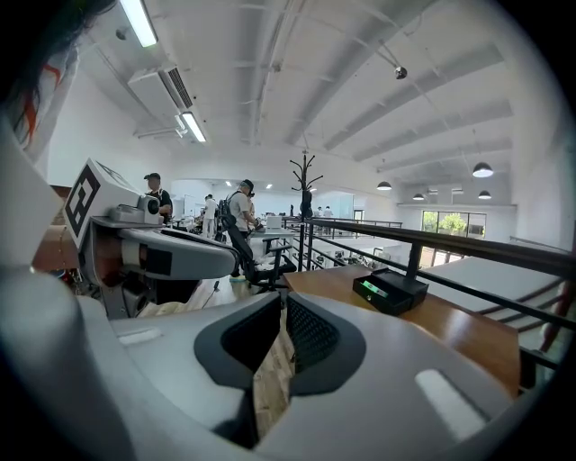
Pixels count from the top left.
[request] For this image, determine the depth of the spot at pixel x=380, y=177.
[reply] Looking through the camera, the spot at pixel x=380, y=177 is about 507.2 cm away.
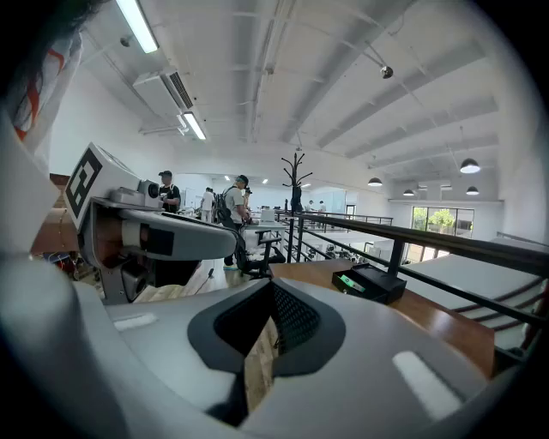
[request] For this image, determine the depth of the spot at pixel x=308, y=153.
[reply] Looking through the camera, the spot at pixel x=308, y=153 is about 441.3 cm away.
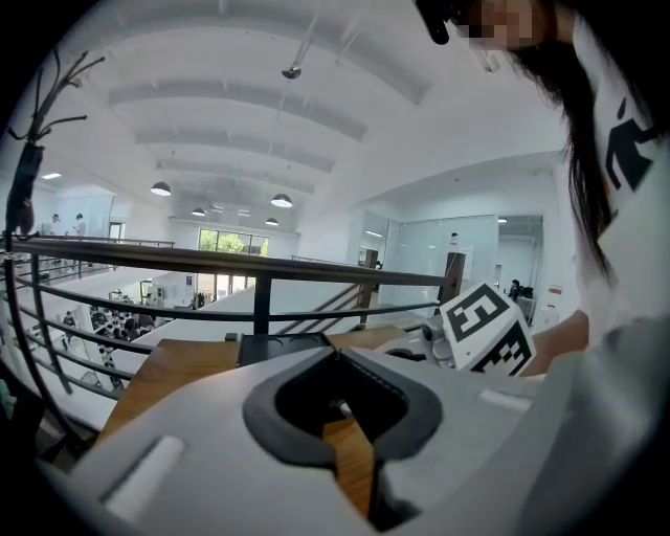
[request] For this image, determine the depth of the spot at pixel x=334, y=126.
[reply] Looking through the camera, the spot at pixel x=334, y=126 is about 244.9 cm away.
